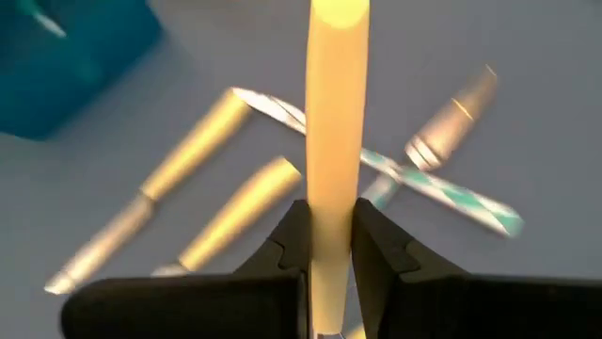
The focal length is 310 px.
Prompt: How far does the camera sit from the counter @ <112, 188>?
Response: 26.5 cm

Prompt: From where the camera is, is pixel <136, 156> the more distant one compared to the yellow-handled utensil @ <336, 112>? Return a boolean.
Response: True

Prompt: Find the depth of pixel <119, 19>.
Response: 26.3 cm

